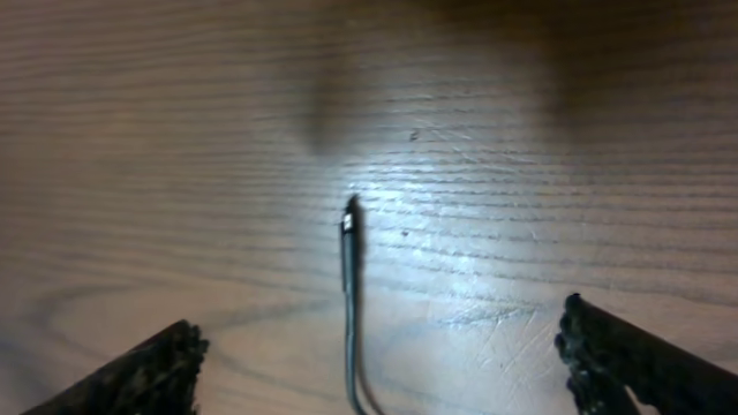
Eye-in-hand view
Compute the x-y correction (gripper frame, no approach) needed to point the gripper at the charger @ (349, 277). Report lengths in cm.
It's 0.7 cm left and 2.3 cm down in the gripper's frame.

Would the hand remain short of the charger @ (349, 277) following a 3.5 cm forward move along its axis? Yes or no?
Yes.

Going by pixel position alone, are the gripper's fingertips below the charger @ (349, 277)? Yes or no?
Yes.

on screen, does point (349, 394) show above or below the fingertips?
In the photo, point (349, 394) is below the fingertips.

